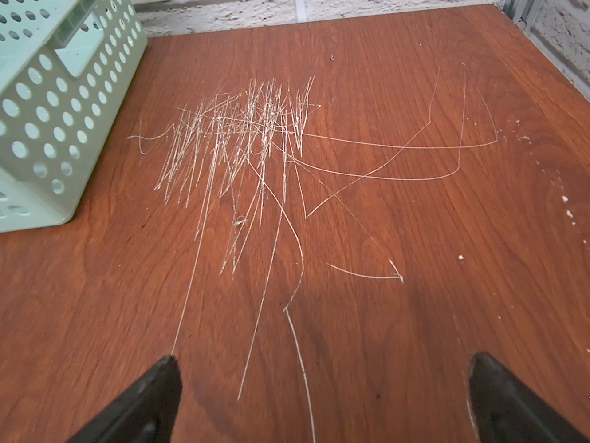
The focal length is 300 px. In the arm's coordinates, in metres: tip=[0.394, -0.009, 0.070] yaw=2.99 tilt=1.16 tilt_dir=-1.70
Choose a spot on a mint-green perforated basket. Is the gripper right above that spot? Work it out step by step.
Mint-green perforated basket: at (32, 124)
Going straight down, the gripper lands at: (340, 405)
Gap right in the picture ≈ -0.184 m
Gap up in the picture ≈ 0.128 m
Picture right, in the arm's axes = (cos(yaw), sin(yaw)) = (cos(2.99), sin(2.99)) = (-0.989, 0.151)
Picture up, in the arm's axes = (-sin(yaw), cos(yaw)) = (-0.151, -0.989)
Move = gap right · picture right + gap up · picture up = -0.184 · (-0.989, 0.151) + 0.128 · (-0.151, -0.989) = (0.163, -0.154) m
Goal = tip + move = (0.394, -0.009) + (0.163, -0.154) = (0.557, -0.163) m
Distance to move = √(0.163² + (-0.154)²) = 0.224 m
Lined up (within 0.02 m)? 0.224 ≥ 0.02, so no
